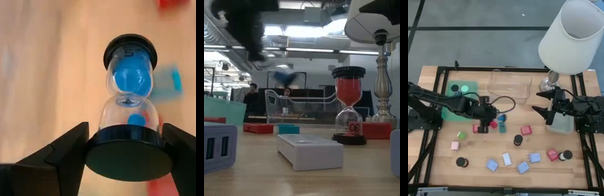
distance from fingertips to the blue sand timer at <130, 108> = 2.0 cm
